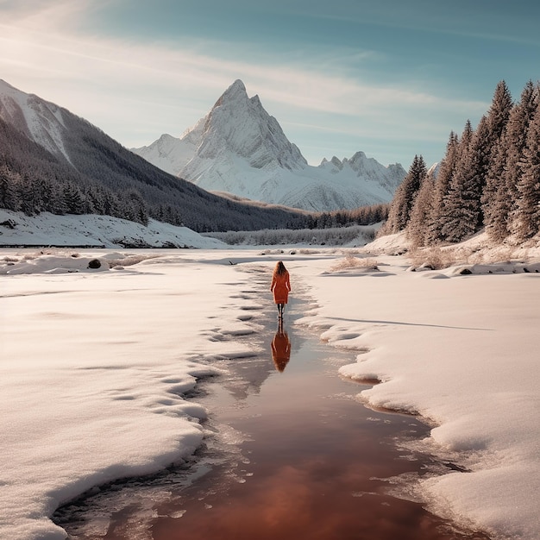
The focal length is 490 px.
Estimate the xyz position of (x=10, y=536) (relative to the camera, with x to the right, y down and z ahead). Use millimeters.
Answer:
(-1719, 1765, 3262)

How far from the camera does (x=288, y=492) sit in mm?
4188

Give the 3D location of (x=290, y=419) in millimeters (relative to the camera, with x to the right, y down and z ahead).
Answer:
(249, 1840, 6047)

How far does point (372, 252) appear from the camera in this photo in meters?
67.4

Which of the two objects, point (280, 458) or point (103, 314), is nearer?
point (280, 458)

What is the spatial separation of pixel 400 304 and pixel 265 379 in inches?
364

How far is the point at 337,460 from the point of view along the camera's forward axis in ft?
15.9

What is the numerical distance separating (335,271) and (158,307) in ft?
64.0

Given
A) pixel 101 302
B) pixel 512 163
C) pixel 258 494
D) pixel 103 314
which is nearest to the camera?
pixel 258 494

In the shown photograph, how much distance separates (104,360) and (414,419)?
202 inches

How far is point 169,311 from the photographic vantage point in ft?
48.9

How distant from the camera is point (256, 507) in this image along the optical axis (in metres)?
3.96

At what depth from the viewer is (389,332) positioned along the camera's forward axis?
11039 millimetres

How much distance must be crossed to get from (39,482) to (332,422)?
129 inches

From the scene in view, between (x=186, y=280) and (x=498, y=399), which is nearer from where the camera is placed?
(x=498, y=399)

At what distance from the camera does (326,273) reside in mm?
33281

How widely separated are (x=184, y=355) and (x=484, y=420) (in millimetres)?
5349

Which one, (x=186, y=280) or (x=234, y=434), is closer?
(x=234, y=434)

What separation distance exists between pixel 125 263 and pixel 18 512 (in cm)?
4567

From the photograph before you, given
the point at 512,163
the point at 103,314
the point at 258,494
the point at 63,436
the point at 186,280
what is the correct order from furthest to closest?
the point at 512,163
the point at 186,280
the point at 103,314
the point at 63,436
the point at 258,494

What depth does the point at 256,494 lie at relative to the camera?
418cm

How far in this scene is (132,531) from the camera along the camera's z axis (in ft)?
12.0

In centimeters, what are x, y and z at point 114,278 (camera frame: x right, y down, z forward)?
(-954, 50, 3014)
